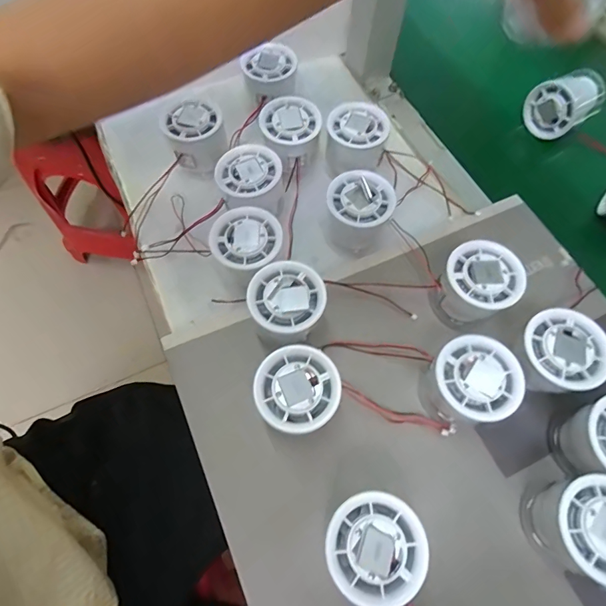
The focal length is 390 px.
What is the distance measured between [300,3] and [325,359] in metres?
0.21

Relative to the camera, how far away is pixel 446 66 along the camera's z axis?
0.52 metres

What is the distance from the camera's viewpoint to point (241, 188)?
33.5 cm

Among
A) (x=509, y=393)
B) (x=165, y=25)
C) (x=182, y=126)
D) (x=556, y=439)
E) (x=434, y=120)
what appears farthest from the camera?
(x=434, y=120)

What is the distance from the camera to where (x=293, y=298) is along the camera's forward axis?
0.29m

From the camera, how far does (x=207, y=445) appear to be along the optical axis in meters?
0.30

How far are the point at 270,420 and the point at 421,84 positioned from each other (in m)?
0.50

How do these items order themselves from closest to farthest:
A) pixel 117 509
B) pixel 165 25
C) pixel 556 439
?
pixel 165 25 < pixel 556 439 < pixel 117 509

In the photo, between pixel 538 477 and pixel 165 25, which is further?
pixel 538 477

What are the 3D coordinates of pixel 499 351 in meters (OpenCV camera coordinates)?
(0.137, 0.034, 0.274)

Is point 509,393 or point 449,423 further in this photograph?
point 449,423

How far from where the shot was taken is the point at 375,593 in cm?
21.9

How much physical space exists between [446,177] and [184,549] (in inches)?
19.82

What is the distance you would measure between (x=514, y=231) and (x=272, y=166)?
238mm

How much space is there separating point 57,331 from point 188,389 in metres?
1.15

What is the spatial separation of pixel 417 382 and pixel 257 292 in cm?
14.6

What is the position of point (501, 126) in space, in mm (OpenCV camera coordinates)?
(280, -249, 555)

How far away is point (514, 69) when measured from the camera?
1.659ft

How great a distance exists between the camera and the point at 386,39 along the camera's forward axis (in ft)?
1.43

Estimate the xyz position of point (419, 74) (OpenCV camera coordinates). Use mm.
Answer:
(156, -307, 528)

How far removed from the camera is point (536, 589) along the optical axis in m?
0.26

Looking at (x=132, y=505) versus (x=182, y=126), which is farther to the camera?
(x=132, y=505)

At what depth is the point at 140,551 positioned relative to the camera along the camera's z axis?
42.8cm
